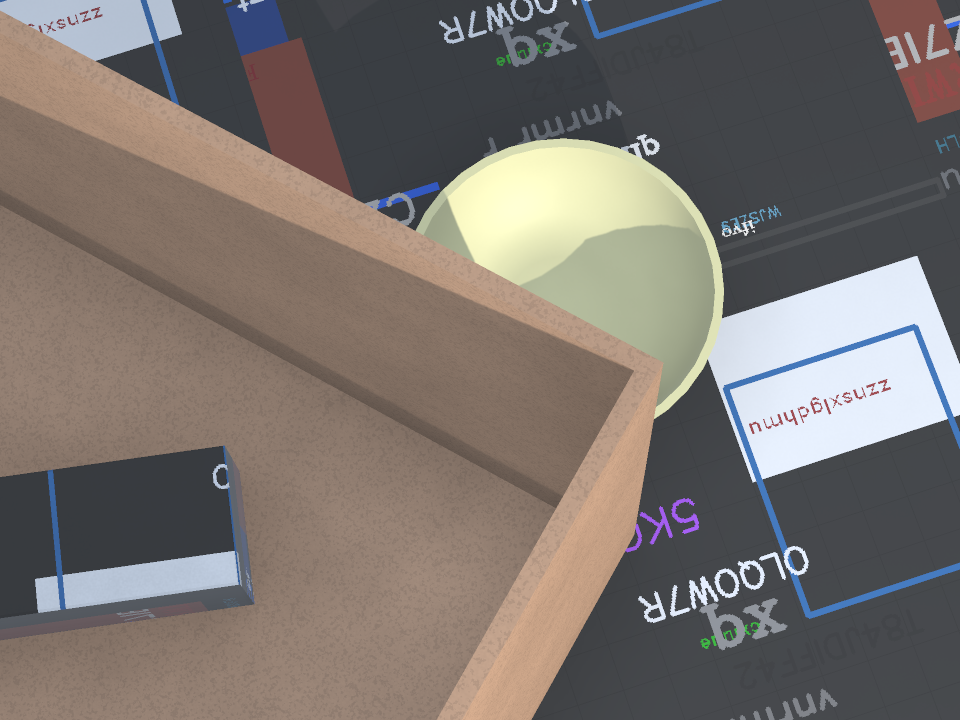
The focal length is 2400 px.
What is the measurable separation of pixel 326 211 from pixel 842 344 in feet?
0.878

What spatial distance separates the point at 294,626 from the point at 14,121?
0.198 metres

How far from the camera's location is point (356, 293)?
674 mm

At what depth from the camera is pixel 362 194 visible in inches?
33.03

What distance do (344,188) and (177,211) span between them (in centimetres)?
14.7

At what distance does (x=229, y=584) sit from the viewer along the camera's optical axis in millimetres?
761

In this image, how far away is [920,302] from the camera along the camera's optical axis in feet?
2.699

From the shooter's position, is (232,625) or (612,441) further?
(232,625)

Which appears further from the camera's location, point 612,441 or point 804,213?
point 804,213

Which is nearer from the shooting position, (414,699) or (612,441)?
(612,441)

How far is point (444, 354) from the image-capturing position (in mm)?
685

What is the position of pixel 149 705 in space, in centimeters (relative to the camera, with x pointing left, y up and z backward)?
(10.9, -11.4, -79.1)

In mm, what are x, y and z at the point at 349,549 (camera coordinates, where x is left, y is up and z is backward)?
(44, -63, -803)

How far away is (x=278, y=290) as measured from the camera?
2.378 ft

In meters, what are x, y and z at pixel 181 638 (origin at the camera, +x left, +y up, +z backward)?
(0.099, -0.092, -0.796)

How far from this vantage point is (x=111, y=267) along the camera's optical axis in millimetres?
831

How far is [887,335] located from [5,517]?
30.2cm

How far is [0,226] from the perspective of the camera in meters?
0.837

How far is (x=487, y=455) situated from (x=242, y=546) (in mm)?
86

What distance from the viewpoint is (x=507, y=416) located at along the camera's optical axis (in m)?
0.715

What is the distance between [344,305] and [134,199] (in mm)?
74
